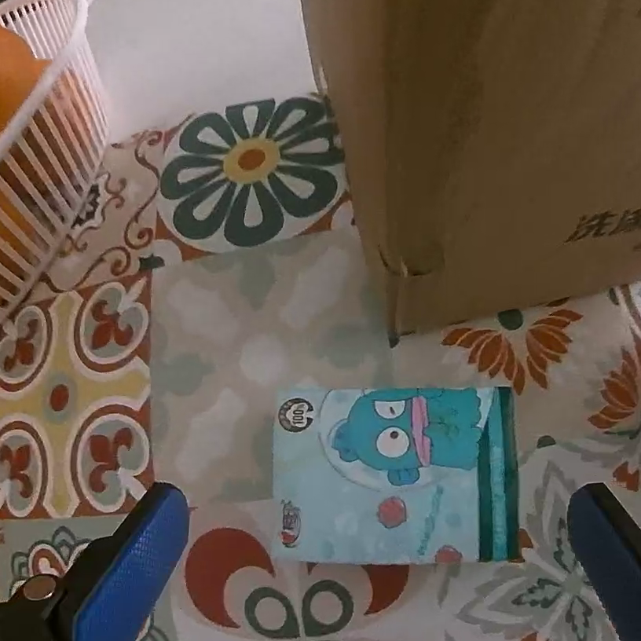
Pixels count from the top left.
**Question:** Tell me the move, in the camera's own directions (left/right, up/down, forward/back), that brings the tiled cloth @ (x=206, y=282) to where the blue packet @ (x=398, y=473) is. Use centimeters. Use signs: + is left and down and forward.
**Answer:** (-7.5, 6.2, -5.4)

**Question:** Does the blue packet have a width above 4 cm?
**Answer:** yep

